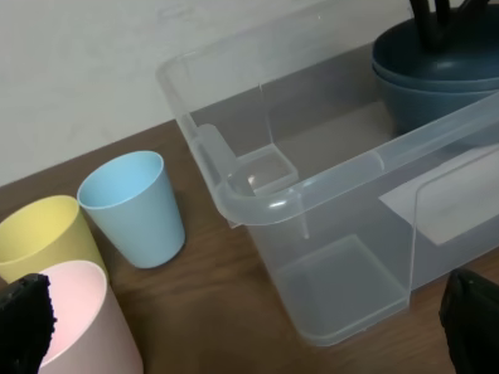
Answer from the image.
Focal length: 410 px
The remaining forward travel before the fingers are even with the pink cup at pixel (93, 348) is 7.8 centimetres.
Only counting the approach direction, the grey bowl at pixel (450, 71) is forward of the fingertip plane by 28.1 centimetres.
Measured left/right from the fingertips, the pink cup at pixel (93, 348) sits 7.7 centimetres left.
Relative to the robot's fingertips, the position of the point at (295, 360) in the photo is lower.
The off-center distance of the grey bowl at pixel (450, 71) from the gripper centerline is 18.6 centimetres right.
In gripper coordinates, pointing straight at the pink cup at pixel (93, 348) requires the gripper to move down.
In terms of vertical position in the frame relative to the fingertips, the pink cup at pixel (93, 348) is further down.
